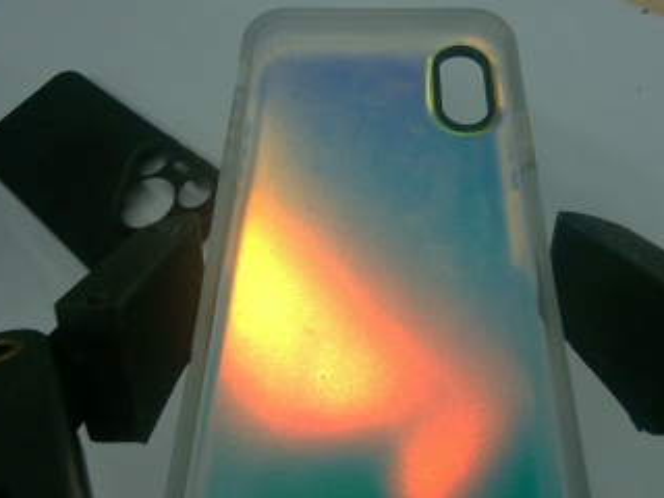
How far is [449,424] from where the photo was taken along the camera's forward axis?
7.3 cm

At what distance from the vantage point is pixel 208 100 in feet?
0.871

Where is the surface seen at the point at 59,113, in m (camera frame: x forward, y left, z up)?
(0.269, 0.161, 0.080)

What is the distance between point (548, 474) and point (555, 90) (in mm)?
209

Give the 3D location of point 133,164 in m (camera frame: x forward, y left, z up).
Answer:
(0.236, 0.103, 0.044)

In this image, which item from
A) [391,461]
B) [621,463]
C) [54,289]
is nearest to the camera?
[391,461]

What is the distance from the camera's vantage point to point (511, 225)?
3.42 inches

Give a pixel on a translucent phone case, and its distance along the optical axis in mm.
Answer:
(376, 258), 86 mm

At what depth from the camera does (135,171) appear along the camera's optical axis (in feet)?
0.770

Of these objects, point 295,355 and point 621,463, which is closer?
point 295,355

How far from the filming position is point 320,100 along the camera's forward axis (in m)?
0.103

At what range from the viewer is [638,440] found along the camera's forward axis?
0.152 meters

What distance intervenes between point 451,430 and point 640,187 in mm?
177

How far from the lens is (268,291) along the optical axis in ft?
0.278

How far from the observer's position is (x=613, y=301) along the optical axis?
0.076 metres

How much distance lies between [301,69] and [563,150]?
0.155m

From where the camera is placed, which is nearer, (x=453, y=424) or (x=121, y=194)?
(x=453, y=424)

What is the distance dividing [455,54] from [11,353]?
104 millimetres
